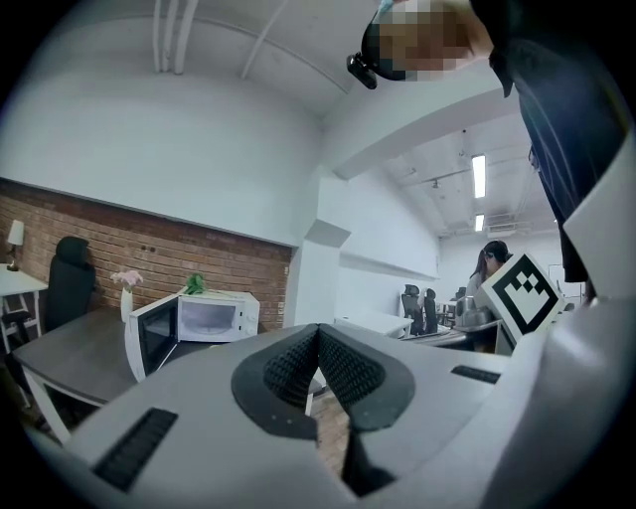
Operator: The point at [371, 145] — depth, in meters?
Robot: 0.944 m
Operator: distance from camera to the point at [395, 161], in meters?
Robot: 2.058 m
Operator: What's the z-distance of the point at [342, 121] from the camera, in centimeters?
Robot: 126.1 cm
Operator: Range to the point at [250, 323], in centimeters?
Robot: 71.2 cm
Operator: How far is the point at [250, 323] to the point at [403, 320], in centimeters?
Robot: 165.4 cm
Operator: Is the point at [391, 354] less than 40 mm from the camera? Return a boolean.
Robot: false
